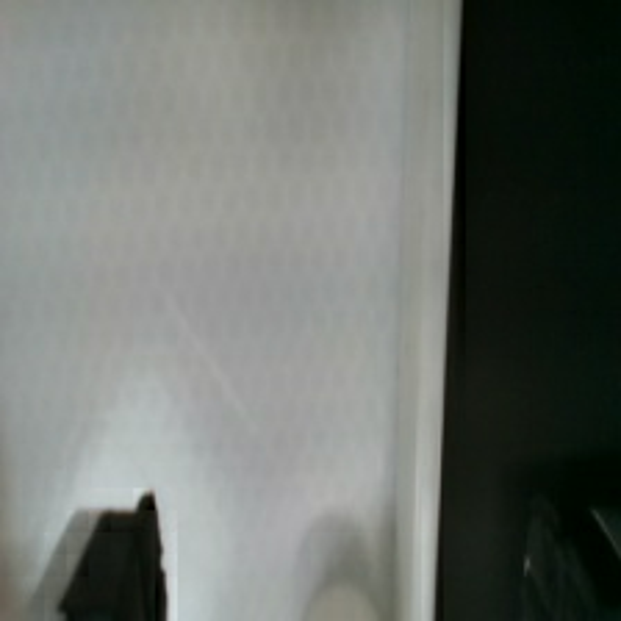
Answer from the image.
distance camera to the spot at pixel <298, 261> (centimeters) = 15.3
depth margin the spot at pixel <500, 458> over the spot at pixel <594, 34> (centimeters) = 2.5
the spot at pixel <602, 483> range from camera (centimeters) = 18.1
farther one between the spot at pixel <392, 54> and the spot at pixel <417, 436> = spot at pixel <417, 436>
dist the spot at pixel <594, 34> to the spot at pixel <392, 54> (centimeters) = 7.0
the spot at pixel <178, 458> distance to camera (centimeters) = 16.3
